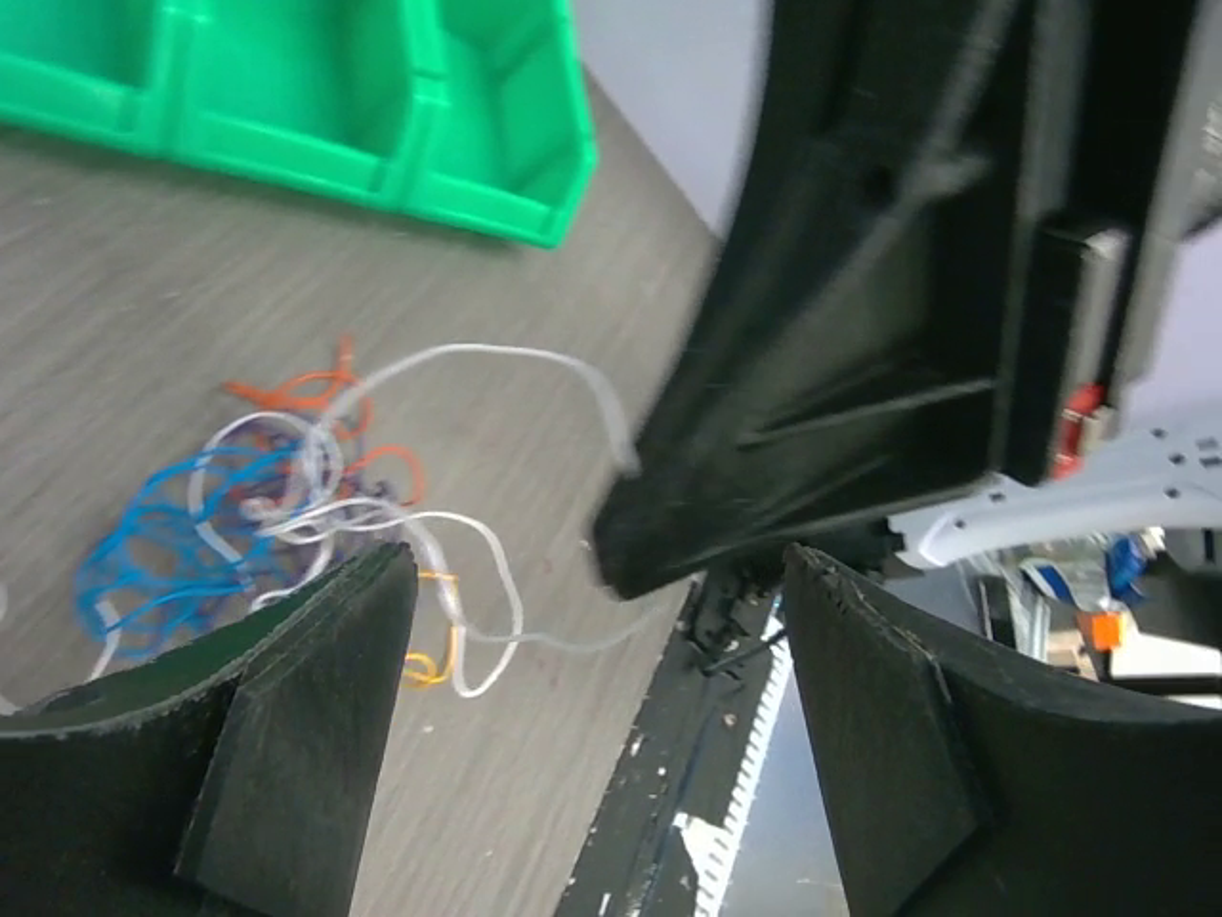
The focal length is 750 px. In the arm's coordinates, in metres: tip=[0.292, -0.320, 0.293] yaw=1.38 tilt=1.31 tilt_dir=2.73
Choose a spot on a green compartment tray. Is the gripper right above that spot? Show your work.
Green compartment tray: at (434, 109)
Where the gripper would land: (596, 554)
Offset right in the image ~ 0.038 m, ignoring height (the point only appears left of the landing spot because of the viewpoint)
Offset up in the image ~ 0.289 m
Image right, in the arm's axes = (cos(yaw), sin(yaw)) = (cos(1.38), sin(1.38)) = (0.190, 0.982)
Image up, in the arm's axes = (-sin(yaw), cos(yaw)) = (-0.982, 0.190)
Move = offset right * image right + offset up * image up = 0.038 * (0.190, 0.982) + 0.289 * (-0.982, 0.190) = (-0.277, 0.092) m
Goal = tip + move = (0.292, -0.320) + (-0.277, 0.092) = (0.015, -0.228) m
Length of the move = sqrt((-0.277)**2 + 0.092**2) = 0.292 m
Lined up (within 0.02 m)? 0.292 >= 0.02, so no
